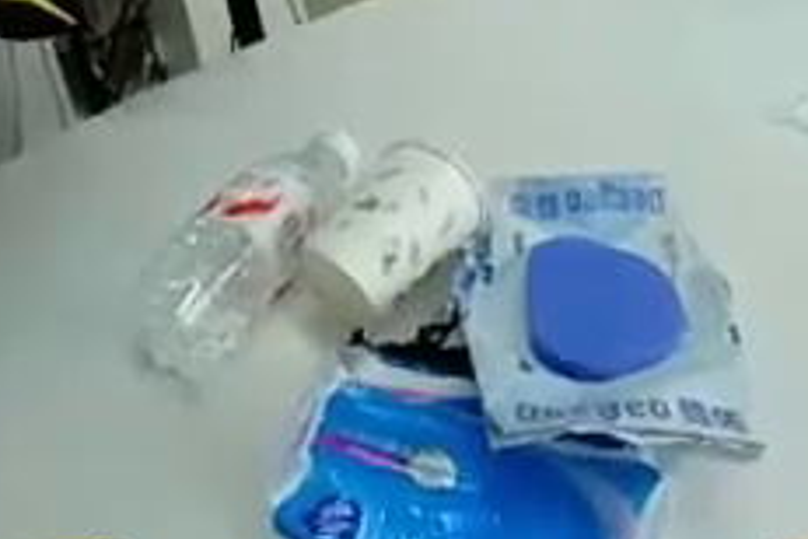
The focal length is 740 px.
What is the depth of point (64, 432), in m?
0.33
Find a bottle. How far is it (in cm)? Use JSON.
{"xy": [208, 285], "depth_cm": 35.2}
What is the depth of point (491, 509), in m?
0.25
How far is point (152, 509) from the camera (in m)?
0.29
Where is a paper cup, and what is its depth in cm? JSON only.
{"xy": [417, 204], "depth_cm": 35.7}
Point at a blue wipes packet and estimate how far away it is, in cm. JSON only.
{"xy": [526, 537], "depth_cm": 24.5}
